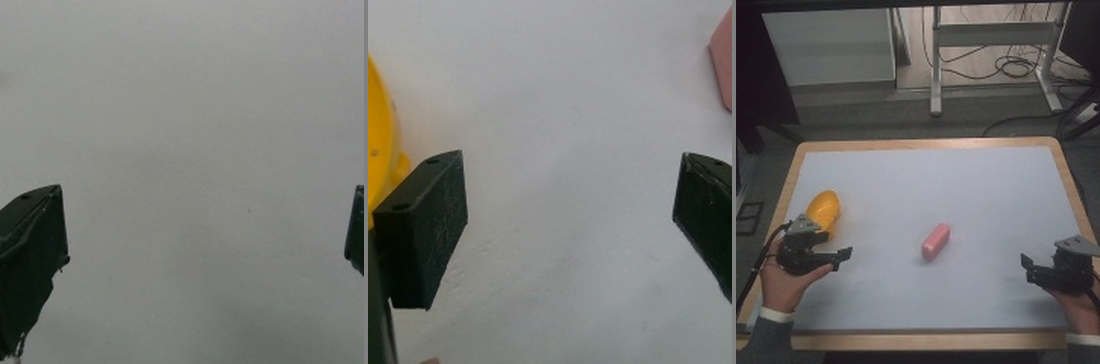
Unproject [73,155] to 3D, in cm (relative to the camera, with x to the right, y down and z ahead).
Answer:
(-6.2, -1.5, 18.8)

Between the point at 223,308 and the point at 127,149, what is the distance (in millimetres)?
101

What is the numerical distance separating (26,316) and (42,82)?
19.7 cm

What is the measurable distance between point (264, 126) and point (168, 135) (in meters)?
0.059

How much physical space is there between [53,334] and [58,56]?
0.198 metres

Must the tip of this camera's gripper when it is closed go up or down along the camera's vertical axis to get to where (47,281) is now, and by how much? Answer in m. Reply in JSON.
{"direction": "down", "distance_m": 0.018}

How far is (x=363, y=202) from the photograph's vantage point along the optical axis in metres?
0.086

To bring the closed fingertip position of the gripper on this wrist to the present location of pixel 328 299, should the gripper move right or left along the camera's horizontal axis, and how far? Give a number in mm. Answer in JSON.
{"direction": "right", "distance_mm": 55}

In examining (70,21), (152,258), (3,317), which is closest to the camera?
(3,317)

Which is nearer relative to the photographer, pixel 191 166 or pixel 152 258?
pixel 152 258

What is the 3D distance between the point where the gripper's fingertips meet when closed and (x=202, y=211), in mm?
55

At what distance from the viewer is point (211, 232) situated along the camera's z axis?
0.159m

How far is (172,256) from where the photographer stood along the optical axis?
0.152 meters

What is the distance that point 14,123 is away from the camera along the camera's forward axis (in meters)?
0.204

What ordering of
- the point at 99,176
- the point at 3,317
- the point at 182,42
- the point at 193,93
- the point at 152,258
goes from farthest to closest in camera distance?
the point at 182,42, the point at 193,93, the point at 99,176, the point at 152,258, the point at 3,317

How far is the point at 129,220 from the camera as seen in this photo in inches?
6.42

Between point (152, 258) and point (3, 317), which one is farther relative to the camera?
point (152, 258)

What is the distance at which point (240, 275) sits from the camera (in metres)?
0.147

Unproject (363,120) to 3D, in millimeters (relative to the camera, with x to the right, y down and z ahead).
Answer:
(113, -38, 207)

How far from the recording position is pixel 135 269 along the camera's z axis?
0.148 metres

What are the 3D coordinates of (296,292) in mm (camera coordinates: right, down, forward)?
(50, 48, 143)

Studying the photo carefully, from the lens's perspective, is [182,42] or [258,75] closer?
[258,75]

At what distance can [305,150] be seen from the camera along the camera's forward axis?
0.626ft

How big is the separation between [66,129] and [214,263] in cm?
12.1

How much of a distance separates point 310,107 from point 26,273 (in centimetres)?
19.6

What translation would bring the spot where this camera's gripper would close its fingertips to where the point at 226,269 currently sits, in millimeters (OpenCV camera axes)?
(13, 33, 36)

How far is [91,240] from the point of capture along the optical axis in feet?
0.514
